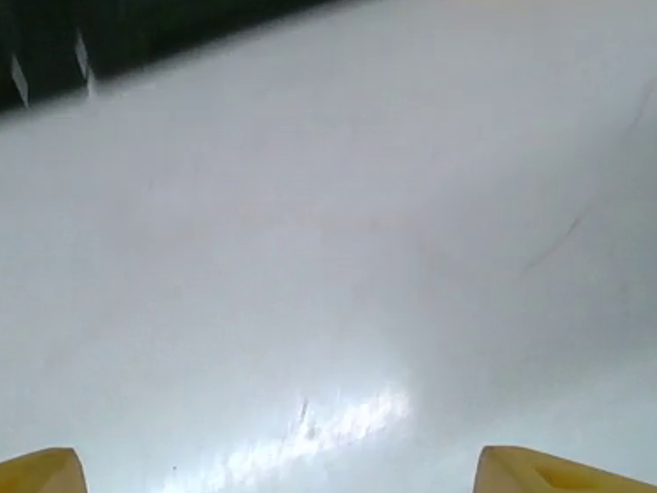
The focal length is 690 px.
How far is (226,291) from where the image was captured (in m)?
0.221

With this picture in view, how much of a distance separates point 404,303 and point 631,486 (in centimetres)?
16.3

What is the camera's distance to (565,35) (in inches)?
9.83

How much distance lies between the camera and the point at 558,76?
0.824 ft

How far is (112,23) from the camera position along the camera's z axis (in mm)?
154

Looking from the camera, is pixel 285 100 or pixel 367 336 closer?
pixel 285 100

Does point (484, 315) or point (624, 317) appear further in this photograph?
point (624, 317)

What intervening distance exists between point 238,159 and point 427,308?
8.5 centimetres

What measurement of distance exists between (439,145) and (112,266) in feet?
0.381

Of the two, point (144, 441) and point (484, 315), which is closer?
point (144, 441)

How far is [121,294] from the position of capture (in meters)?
0.209

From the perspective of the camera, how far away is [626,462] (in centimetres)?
28.7

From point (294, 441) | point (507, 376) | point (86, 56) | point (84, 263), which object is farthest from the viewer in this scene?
point (507, 376)

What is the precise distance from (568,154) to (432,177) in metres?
0.055

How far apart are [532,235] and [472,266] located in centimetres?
2.6

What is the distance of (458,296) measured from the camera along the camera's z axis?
9.83 inches

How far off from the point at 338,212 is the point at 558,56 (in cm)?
9.9

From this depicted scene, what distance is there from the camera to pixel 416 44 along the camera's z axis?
0.231 meters

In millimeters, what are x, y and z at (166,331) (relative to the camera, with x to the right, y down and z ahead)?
(-52, 27, 216)

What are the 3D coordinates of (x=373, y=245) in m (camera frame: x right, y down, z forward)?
(0.015, 0.000, 0.236)

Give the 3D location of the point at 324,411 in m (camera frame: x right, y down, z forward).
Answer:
(-0.002, 0.057, 0.238)

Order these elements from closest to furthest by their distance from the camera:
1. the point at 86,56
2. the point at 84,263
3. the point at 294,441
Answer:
the point at 86,56 < the point at 84,263 < the point at 294,441

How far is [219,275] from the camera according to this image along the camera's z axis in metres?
0.219
